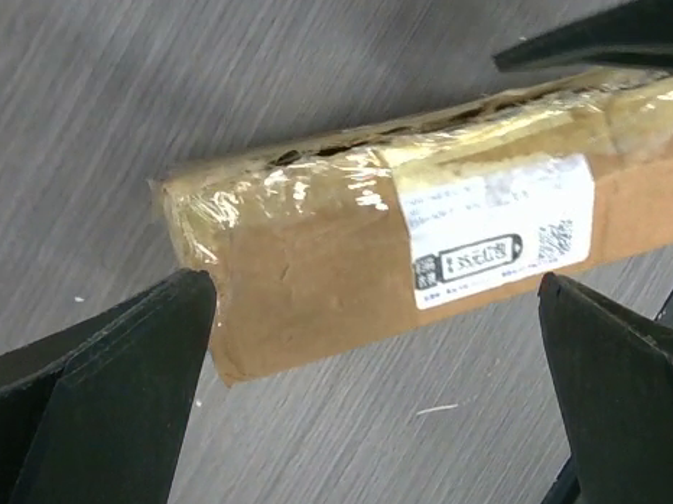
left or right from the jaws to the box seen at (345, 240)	left
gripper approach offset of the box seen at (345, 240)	3.4 centimeters
